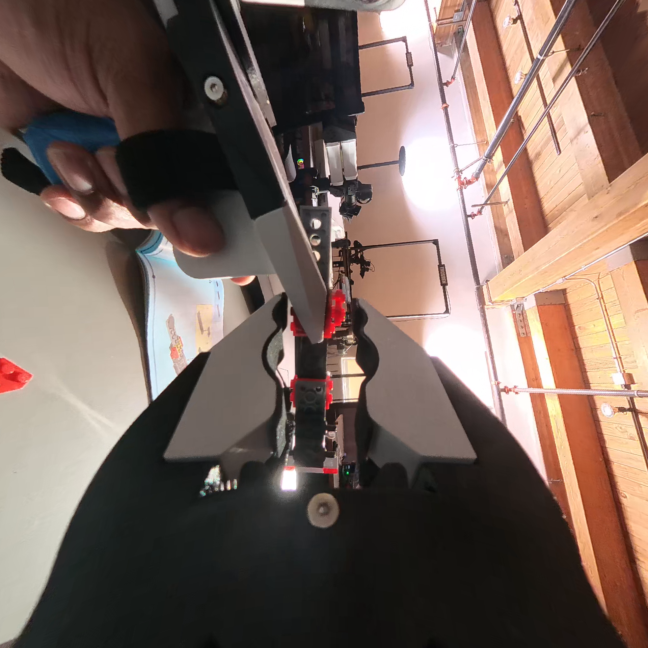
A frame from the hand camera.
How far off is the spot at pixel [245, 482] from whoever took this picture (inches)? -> 2.3
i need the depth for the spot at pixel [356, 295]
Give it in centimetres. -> 400.0
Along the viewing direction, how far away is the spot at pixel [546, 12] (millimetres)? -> 2787
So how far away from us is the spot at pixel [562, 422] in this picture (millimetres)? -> 3000
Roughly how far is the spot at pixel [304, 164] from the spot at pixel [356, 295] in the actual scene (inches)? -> 112.0
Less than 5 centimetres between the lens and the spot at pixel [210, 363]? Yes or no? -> no
